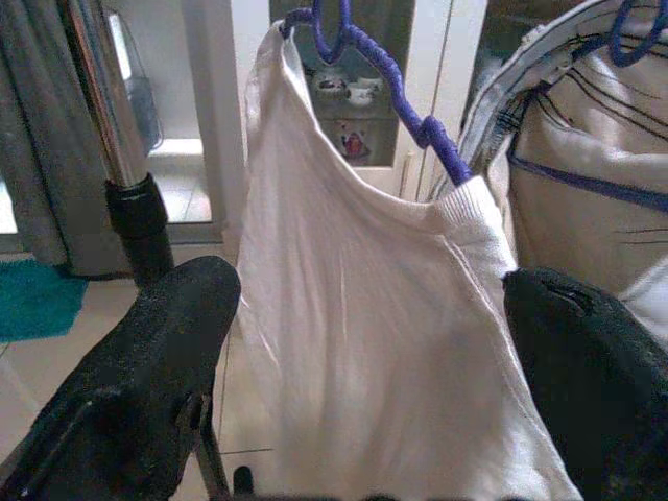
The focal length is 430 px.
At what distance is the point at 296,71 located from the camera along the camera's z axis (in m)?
0.260

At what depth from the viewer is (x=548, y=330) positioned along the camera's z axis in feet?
0.263

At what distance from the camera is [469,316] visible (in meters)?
0.116

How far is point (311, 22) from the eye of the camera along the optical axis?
0.246 metres

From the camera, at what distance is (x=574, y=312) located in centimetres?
7.4

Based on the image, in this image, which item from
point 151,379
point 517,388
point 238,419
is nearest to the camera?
point 151,379

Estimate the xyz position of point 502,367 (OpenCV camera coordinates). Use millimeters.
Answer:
(41, 29, 105)

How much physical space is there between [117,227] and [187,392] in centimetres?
24.0

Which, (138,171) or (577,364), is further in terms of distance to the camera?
(138,171)

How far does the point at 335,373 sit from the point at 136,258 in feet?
0.527

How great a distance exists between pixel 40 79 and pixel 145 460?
41.38 inches

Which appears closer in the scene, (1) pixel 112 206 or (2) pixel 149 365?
(2) pixel 149 365

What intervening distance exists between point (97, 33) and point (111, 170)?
75 mm

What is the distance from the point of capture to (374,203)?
174 millimetres

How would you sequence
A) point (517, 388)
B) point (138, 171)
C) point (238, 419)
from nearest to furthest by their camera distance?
point (517, 388), point (138, 171), point (238, 419)

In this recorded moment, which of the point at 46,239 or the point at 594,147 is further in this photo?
the point at 46,239

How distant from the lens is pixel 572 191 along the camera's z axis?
0.297 m

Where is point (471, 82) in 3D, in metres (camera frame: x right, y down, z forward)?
(0.252, -0.313, 0.801)

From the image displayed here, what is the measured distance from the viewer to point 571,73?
29.2 centimetres

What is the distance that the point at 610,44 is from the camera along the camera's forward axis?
0.839 feet

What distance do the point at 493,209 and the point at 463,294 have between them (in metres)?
0.025

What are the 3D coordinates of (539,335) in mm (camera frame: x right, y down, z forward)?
(40, 17, 83)

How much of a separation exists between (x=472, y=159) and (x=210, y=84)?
86.8 cm
